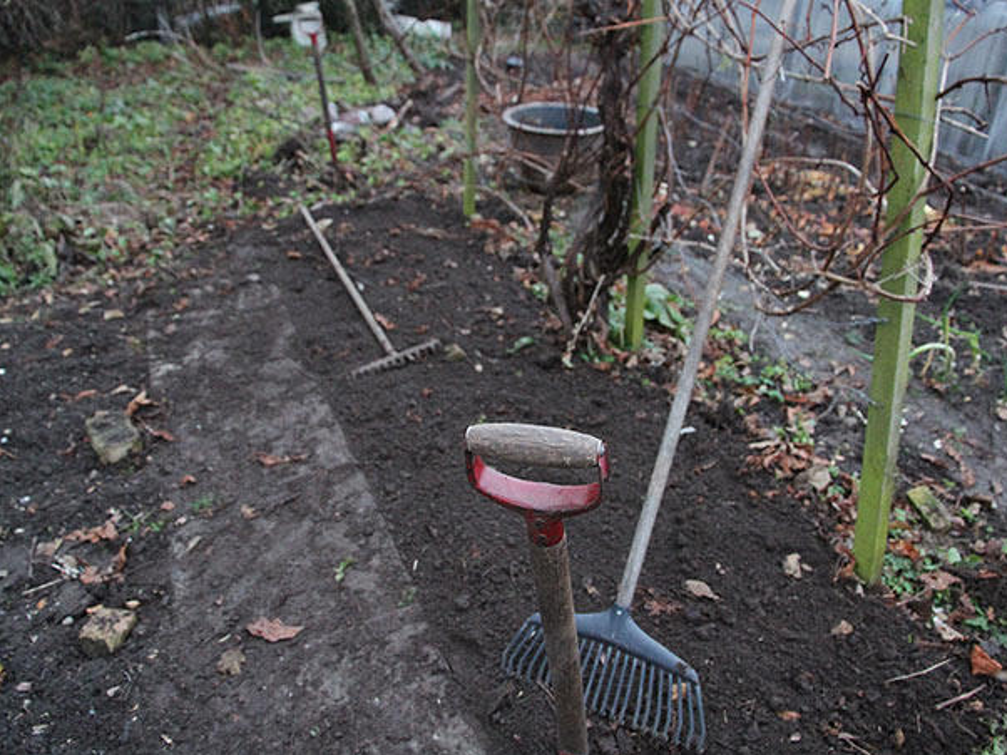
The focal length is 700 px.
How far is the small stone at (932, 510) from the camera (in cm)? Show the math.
Opposite edges: (913, 487), (947, 530)
Physical size ≈ 19.6 cm
Apparent size = sqrt((947 - 913)^2 + (530 - 487)^2) = 55 px
Depth = focal length * physical size / apparent size = 700 * 19.6 / 55 = 249.5 cm
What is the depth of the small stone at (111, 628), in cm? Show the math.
Opposite edges: (78, 631), (132, 630)
Physical size ≈ 16.1 cm
Apparent size = sqrt((132 - 78)^2 + (631 - 630)^2) = 54 px
Depth = focal length * physical size / apparent size = 700 * 16.1 / 54 = 208.7 cm
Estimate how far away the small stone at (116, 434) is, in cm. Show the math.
Opposite edges: (98, 411), (126, 459)
Physical size ≈ 23.1 cm
Apparent size = sqrt((126 - 98)^2 + (459 - 411)^2) = 56 px
Depth = focal length * physical size / apparent size = 700 * 23.1 / 56 = 288.8 cm
